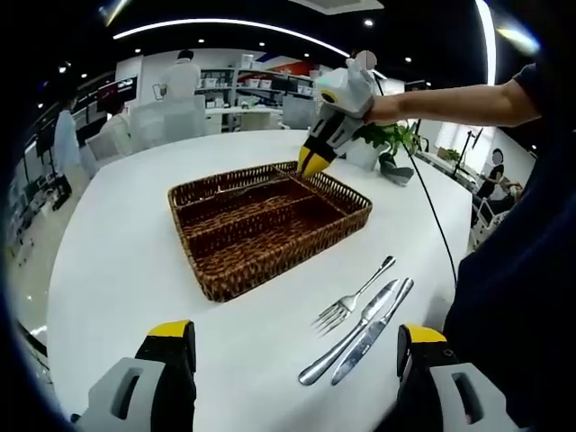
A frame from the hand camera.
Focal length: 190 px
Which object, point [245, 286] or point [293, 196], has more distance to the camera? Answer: point [293, 196]
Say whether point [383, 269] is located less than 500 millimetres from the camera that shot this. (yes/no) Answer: yes
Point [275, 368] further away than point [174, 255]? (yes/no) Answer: no
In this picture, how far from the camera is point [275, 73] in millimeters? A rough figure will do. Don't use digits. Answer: three thousand two hundred seventy-one millimetres
